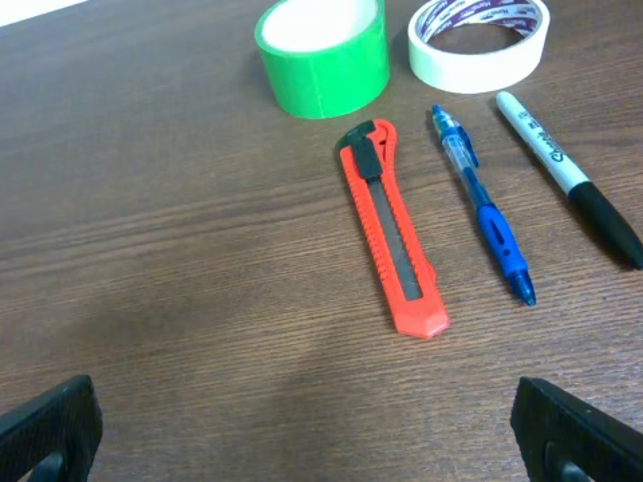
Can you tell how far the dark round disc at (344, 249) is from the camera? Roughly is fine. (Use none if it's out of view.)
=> none
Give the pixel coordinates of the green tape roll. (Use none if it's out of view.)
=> (323, 81)
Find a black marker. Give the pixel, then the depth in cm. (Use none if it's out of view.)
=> (575, 181), 23 cm
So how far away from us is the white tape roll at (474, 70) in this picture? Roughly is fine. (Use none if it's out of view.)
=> 28 cm.
